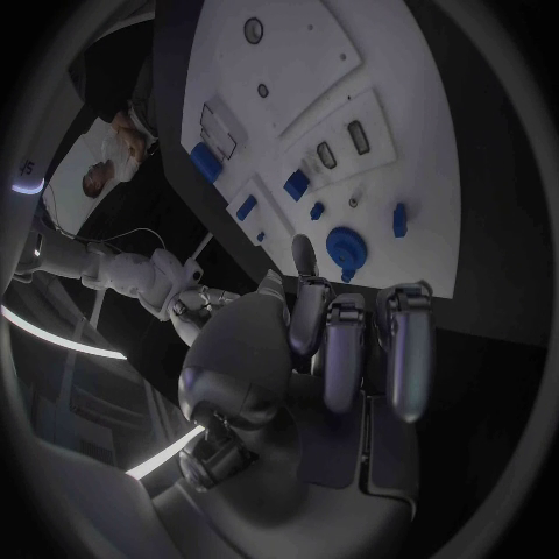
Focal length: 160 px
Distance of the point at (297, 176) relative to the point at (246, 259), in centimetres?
I get 40.6cm.
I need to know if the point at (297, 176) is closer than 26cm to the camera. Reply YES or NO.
YES
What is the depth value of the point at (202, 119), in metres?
0.160m, roughly.
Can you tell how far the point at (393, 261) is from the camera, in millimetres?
Close to 174mm.
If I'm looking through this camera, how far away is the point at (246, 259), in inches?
Maybe 21.2in.
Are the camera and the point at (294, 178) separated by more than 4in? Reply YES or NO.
YES
